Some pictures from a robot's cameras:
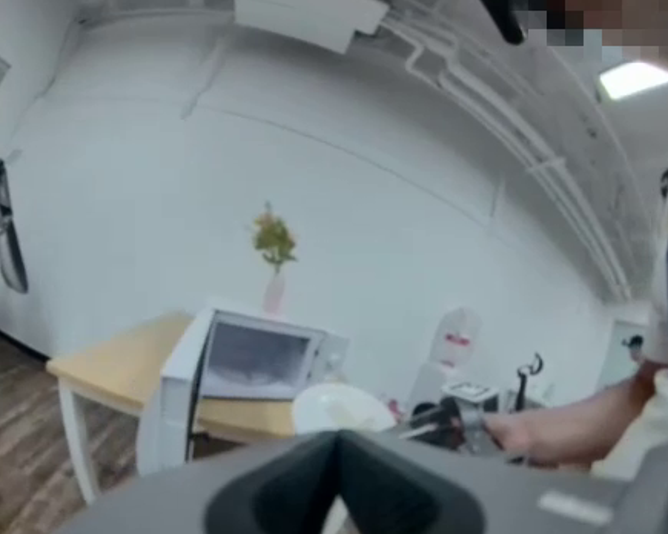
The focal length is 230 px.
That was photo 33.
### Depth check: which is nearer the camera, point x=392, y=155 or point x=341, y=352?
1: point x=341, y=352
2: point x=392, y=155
1

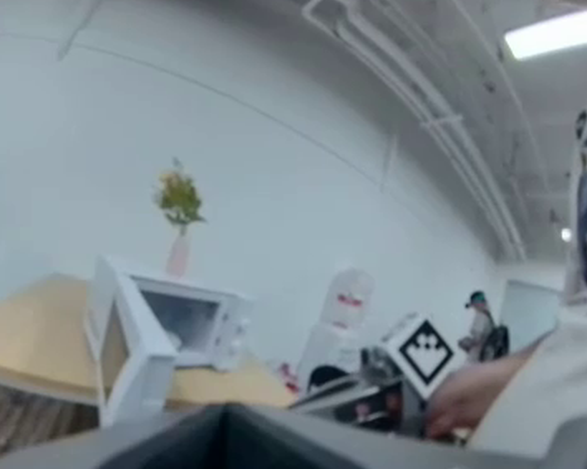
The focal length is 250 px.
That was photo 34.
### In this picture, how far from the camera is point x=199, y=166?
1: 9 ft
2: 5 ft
2

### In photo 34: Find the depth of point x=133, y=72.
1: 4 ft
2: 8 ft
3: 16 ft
1

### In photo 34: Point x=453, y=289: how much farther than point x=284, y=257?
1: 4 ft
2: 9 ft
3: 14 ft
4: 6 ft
4

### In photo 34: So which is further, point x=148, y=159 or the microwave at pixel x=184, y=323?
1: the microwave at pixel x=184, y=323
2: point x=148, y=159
2

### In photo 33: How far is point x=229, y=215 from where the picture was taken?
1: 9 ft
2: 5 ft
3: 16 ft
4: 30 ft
2

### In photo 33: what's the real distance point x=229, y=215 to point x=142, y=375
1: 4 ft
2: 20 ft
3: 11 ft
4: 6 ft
1

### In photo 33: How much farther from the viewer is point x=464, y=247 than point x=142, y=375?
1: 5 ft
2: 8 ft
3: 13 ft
1

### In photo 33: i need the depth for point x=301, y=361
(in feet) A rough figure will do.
2 ft

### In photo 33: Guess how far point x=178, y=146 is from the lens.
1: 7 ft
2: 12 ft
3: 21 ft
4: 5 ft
4

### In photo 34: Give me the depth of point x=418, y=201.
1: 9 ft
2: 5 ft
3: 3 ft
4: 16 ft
1

